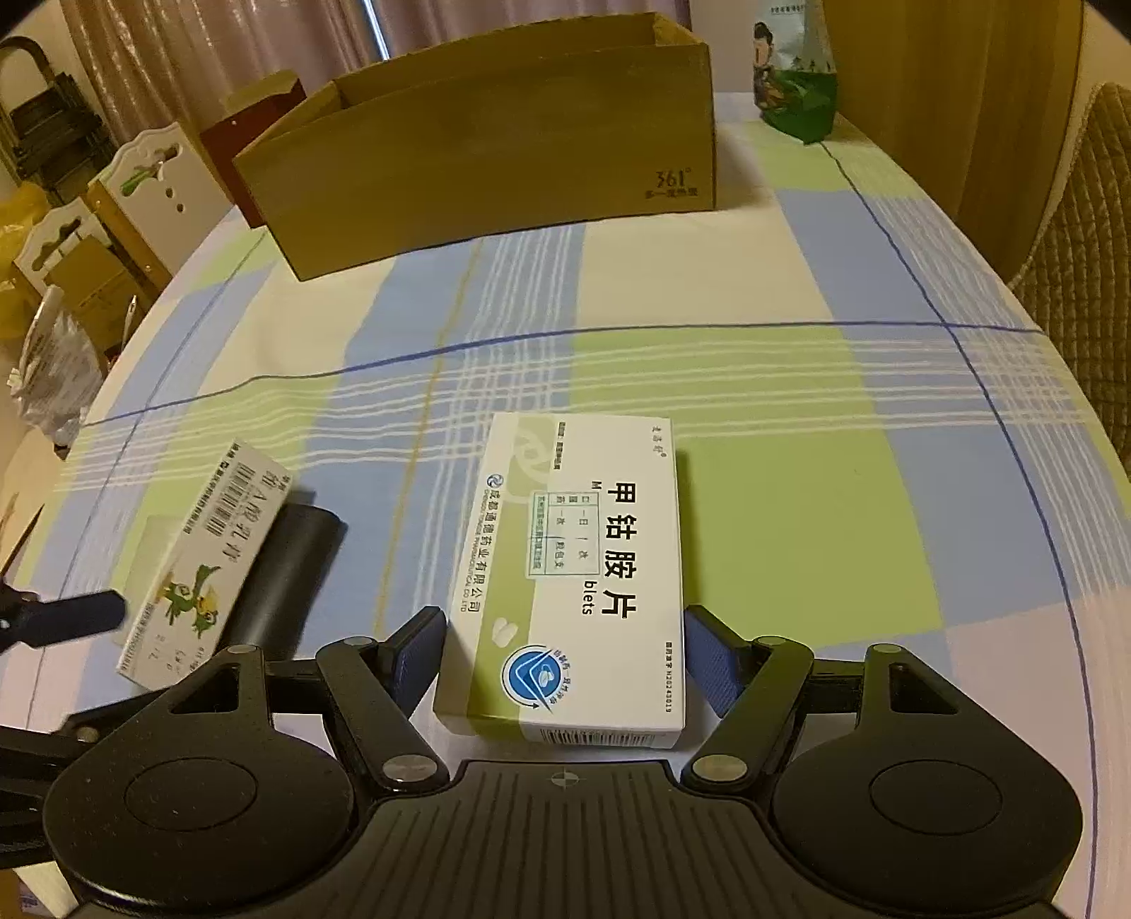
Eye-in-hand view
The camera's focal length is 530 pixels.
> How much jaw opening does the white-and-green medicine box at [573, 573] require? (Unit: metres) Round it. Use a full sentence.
In reality, the white-and-green medicine box at [573, 573] is 0.06 m wide.
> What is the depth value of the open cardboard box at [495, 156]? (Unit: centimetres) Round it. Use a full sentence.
The camera is separated from the open cardboard box at [495, 156] by 30 cm.
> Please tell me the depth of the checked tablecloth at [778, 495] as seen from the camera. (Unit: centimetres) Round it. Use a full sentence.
Measured from the camera, the checked tablecloth at [778, 495] is 20 cm away.
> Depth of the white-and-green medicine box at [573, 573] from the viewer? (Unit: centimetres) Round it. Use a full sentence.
The white-and-green medicine box at [573, 573] is at a depth of 14 cm.
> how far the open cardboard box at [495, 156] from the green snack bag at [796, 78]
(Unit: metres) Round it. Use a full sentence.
The 3D distance between the open cardboard box at [495, 156] and the green snack bag at [796, 78] comes to 0.30 m.
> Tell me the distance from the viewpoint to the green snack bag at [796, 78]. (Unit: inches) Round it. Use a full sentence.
Looking through the camera, the green snack bag at [796, 78] is about 13 in away.
